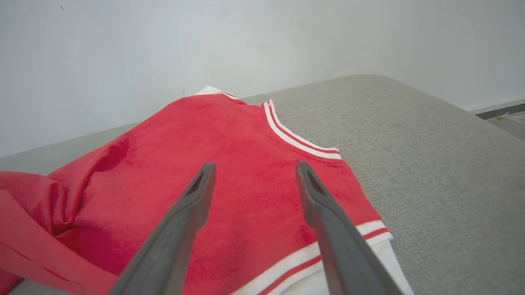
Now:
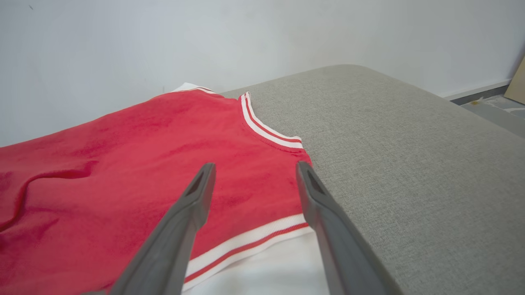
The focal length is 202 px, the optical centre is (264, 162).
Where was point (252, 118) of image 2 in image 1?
[278, 126]
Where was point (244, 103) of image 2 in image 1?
[268, 111]
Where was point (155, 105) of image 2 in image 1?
[179, 110]
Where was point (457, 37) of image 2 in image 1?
[484, 50]
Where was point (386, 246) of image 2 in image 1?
[424, 275]
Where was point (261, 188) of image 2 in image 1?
[289, 203]
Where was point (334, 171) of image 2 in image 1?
[365, 190]
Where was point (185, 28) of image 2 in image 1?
[209, 33]
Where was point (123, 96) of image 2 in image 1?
[145, 97]
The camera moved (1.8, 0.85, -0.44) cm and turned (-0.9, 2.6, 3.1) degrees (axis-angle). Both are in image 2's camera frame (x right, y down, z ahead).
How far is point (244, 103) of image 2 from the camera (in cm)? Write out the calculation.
In image 1: (268, 111)
Lens distortion: small
Corrected for the turn = (268, 111) rotated by (0.9, -2.6, -3.1) degrees = (256, 108)
Disparity in x = 256 - 244 = 12 px
Pixels from centre = 256 - 264 = -8 px
Depth = (focal length · move right - pixels from centre · move ahead) / disparity = (202 · 1.8 - (-8) · (-0.44)) / 12 = (363.6 - 3.52) / 12 = 360.08 / 12 = 30.0 cm
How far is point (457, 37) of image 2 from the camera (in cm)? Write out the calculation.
In image 1: (484, 50)
Lens distortion: too large to triangulate
Depth ≈ 61.6 cm
